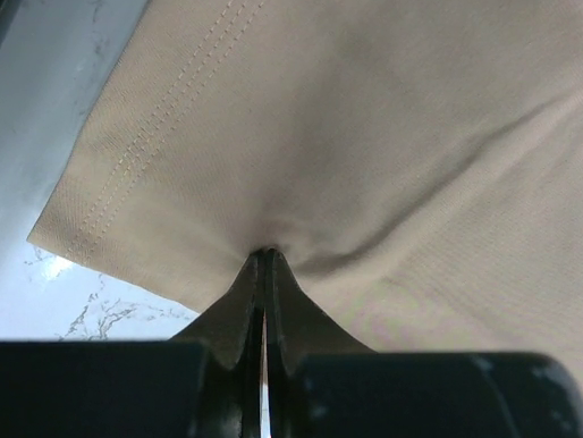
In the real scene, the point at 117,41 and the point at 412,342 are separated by 14.2cm, point to point.
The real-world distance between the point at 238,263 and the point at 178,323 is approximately 3.7cm.
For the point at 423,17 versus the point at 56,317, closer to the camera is the point at 423,17.
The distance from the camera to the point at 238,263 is 15.2cm.
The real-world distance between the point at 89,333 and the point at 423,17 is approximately 15.9cm.
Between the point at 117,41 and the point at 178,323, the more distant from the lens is the point at 178,323.
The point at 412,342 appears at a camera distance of 16.9cm.
